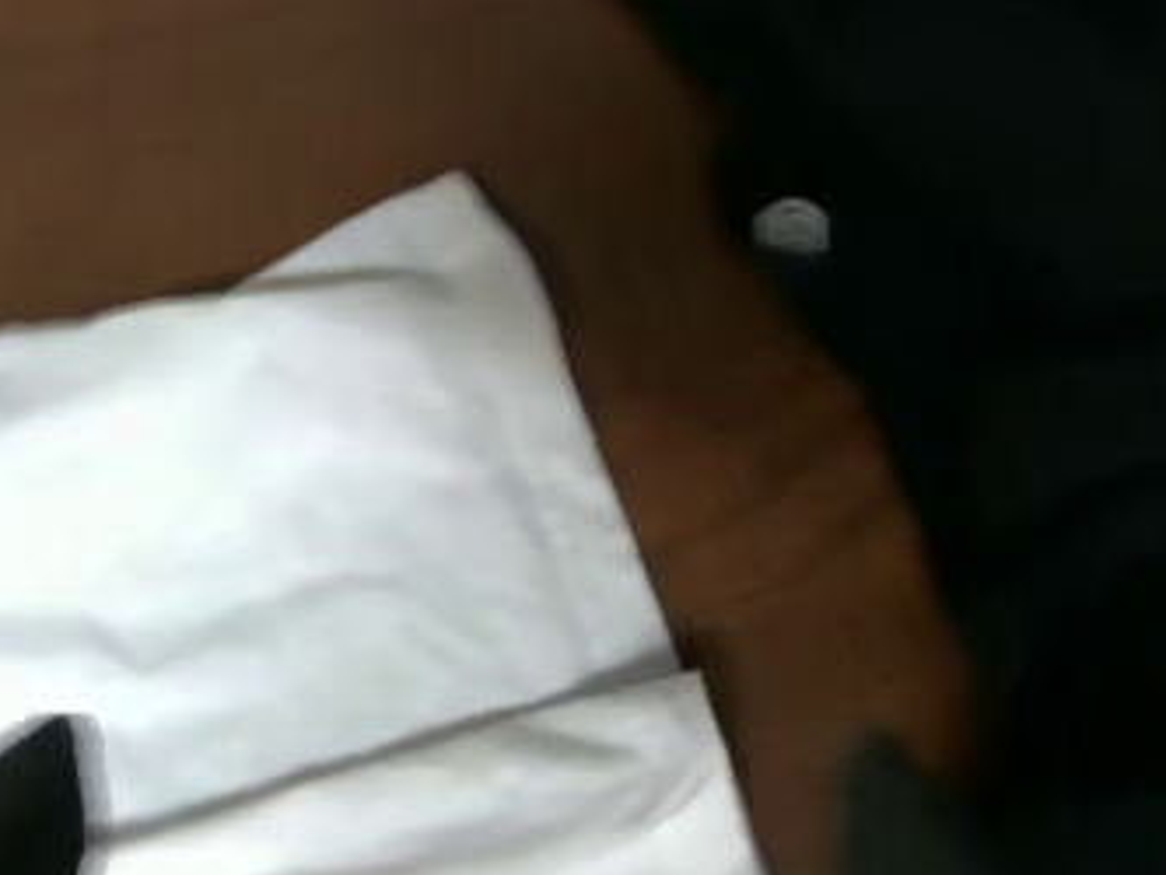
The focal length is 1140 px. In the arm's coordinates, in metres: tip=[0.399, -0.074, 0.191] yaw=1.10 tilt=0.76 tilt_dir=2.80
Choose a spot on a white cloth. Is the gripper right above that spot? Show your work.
White cloth: at (229, 523)
Where the gripper would land: (564, 789)
Offset right in the image ≈ -0.091 m
Offset up in the image ≈ 0.068 m
Image right, in the arm's axes = (cos(yaw), sin(yaw)) = (cos(1.10), sin(1.10)) = (0.454, 0.891)
Image up, in the arm's axes = (-sin(yaw), cos(yaw)) = (-0.891, 0.454)
Move = offset right · image right + offset up · image up = -0.091 · (0.454, 0.891) + 0.068 · (-0.891, 0.454) = (-0.102, -0.050) m
New position = tip + move = (0.399, -0.074) + (-0.102, -0.050) = (0.297, -0.124) m
Length of the move = √((-0.102)² + (-0.050)²) = 0.114 m
Lined up (within 0.02 m)? 0.114 ≥ 0.02, so no
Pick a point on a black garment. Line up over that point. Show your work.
Black garment: at (1153, 85)
Where the gripper would land: (564, 789)
Offset right in the image ≈ 0.139 m
Offset up in the image ≈ 0.150 m
Image right, in the arm's axes = (cos(yaw), sin(yaw)) = (cos(1.10), sin(1.10)) = (0.454, 0.891)
Image up, in the arm's axes = (-sin(yaw), cos(yaw)) = (-0.891, 0.454)
Move = offset right · image right + offset up · image up = 0.139 · (0.454, 0.891) + 0.150 · (-0.891, 0.454) = (-0.071, 0.192) m
New position = tip + move = (0.399, -0.074) + (-0.071, 0.192) = (0.328, 0.118) m
Length of the move = √((-0.071)² + 0.192²) = 0.205 m
Already lined up (within 0.02 m)? 0.205 ≥ 0.02, so no
